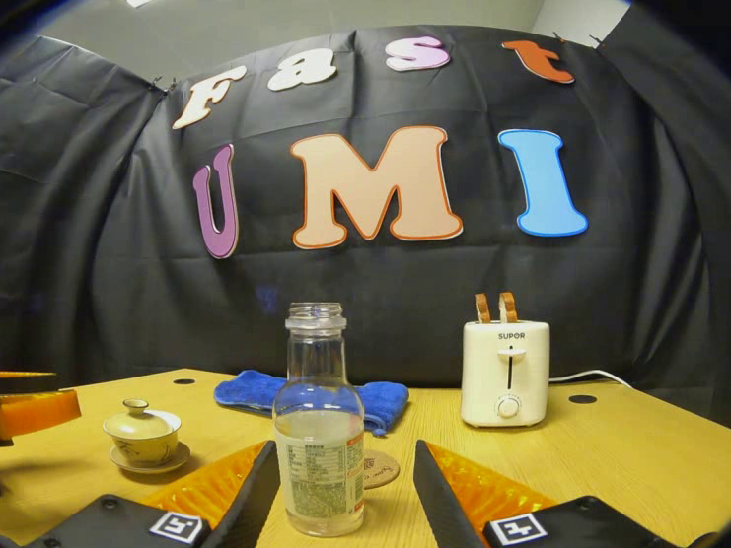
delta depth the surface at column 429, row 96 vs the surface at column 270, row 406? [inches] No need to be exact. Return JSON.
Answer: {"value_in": 10}
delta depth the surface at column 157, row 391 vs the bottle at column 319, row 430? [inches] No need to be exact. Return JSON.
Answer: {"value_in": 15}
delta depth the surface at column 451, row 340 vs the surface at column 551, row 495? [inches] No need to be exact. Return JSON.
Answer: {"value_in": 17}
